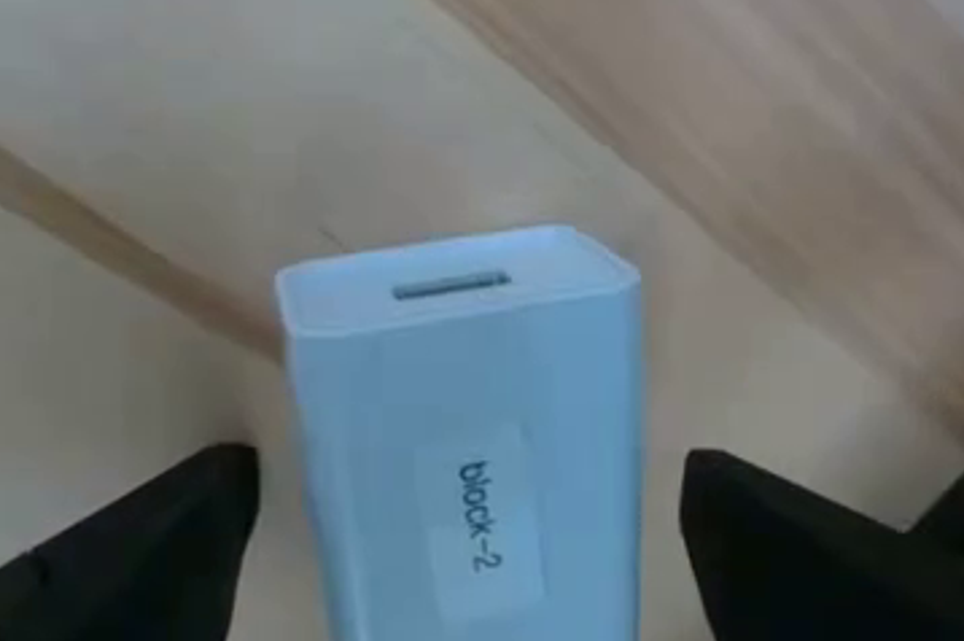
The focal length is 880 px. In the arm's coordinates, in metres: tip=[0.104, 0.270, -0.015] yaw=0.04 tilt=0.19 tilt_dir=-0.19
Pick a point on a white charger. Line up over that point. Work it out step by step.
White charger: pixel (469, 469)
Spot straight below the gripper: (470, 484)
Gap right in the picture ≈ -0.005 m
Gap up in the picture ≈ 0.014 m
Picture right, in the arm's axes = (cos(yaw), sin(yaw)) = (cos(0.04), sin(0.04)) = (0.999, 0.040)
Picture up, in the arm's axes = (-sin(yaw), cos(yaw)) = (-0.040, 0.999)
Move = gap right · picture right + gap up · picture up = -0.005 · (0.999, 0.040) + 0.014 · (-0.040, 0.999) = (-0.006, 0.014) m
New position = tip + move = (0.104, 0.270) + (-0.006, 0.014) = (0.098, 0.284) m
Distance to move = √((-0.006)² + 0.014²) = 0.015 m
Lined up to begin with (within 0.02 m)? 0.015 < 0.02, so yes
